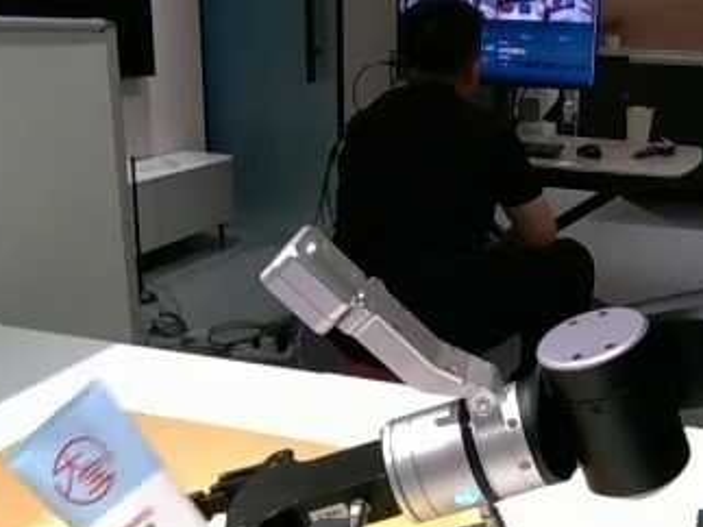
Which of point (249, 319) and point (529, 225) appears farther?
point (249, 319)

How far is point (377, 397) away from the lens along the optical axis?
0.876m

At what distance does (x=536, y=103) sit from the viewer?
3883 mm

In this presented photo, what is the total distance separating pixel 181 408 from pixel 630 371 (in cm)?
56.4

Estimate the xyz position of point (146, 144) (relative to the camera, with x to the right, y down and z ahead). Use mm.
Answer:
(-848, -501, 3807)

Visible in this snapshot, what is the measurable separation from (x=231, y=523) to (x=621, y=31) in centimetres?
483.0

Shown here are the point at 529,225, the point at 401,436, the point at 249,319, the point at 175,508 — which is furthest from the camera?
the point at 249,319

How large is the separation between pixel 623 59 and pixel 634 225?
879 millimetres

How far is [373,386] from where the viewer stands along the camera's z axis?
900mm

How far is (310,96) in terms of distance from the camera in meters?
3.867

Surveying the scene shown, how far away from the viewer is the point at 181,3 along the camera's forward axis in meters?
3.868

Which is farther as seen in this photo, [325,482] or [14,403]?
[14,403]

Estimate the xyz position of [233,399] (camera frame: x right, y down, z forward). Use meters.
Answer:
(-0.114, 0.136, 0.886)

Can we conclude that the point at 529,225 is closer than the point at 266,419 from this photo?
No

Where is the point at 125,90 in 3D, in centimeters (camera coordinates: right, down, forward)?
(-89.4, -69.7, 363.6)

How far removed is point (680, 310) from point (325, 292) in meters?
0.178

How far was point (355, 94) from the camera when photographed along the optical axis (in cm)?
409.6

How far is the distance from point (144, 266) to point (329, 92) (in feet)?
3.542

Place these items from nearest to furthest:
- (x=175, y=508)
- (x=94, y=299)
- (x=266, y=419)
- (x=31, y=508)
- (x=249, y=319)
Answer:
(x=175, y=508) < (x=31, y=508) < (x=266, y=419) < (x=94, y=299) < (x=249, y=319)

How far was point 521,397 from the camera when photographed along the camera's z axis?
0.426 m

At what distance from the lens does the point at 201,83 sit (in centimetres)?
405.5

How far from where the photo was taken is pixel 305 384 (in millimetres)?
912

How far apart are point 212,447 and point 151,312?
264.2 centimetres
